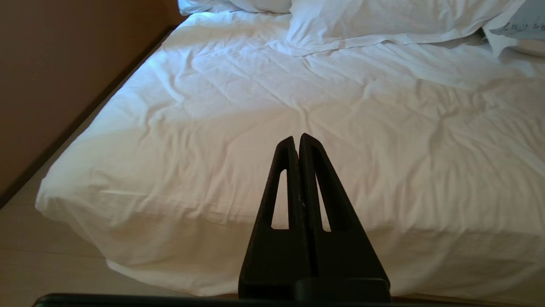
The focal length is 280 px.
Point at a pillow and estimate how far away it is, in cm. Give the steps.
Position in the image: (332, 24)
Edges: (289, 27), (479, 27)
Size in pixels = 479 - 289 = 190 px
Actual size ≈ 62.3 cm
Distance = focal length * actual size / size in pixels = 280 * 62.3 / 190 = 91.8 cm
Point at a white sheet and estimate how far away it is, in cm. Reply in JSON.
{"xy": [423, 113], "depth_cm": 65.3}
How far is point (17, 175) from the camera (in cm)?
126.3
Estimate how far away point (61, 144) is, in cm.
149.0
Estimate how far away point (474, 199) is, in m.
0.48
